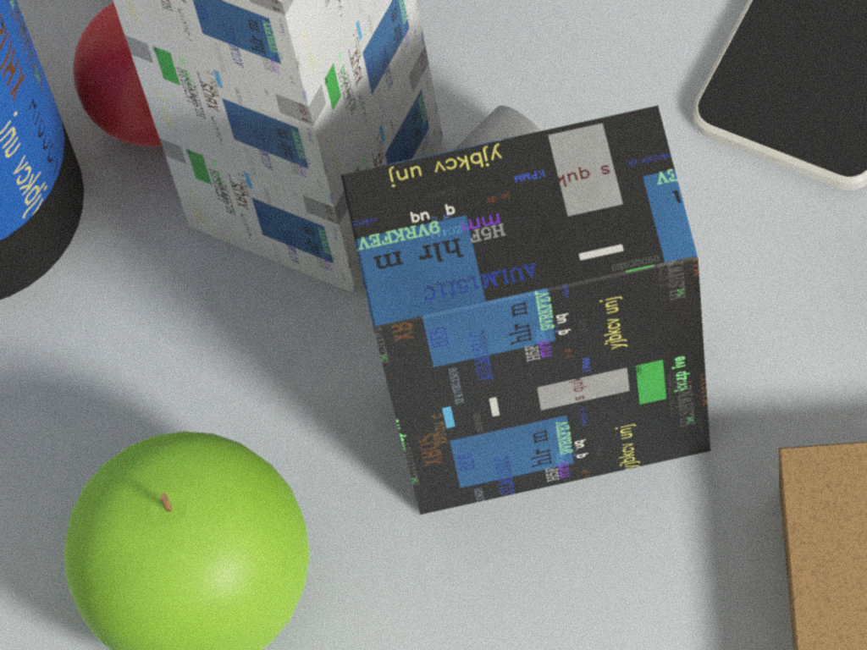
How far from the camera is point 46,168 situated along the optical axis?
1.27 m

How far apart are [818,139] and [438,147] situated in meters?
0.14

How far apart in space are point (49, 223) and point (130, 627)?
0.592ft

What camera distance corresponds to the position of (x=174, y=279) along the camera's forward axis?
131.0 centimetres

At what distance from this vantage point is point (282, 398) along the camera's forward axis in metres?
1.28

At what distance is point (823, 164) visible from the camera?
1296 mm

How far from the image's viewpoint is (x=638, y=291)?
3.730 feet

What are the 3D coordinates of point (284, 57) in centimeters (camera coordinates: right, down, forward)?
(-4.9, -8.7, 115.2)

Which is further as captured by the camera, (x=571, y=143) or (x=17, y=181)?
(x=17, y=181)

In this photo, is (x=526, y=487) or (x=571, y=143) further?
(x=526, y=487)

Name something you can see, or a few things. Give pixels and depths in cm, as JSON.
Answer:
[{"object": "box", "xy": [535, 308], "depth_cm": 113.3}]

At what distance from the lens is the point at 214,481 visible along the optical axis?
3.902ft

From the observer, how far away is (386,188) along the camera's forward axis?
45.12 inches

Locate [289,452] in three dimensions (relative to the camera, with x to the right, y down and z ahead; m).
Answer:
(-0.052, 0.046, 1.274)

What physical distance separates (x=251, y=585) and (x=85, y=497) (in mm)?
67

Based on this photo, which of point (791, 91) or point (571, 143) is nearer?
point (571, 143)

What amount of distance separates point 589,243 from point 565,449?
0.12m

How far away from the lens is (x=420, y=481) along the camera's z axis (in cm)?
123.3
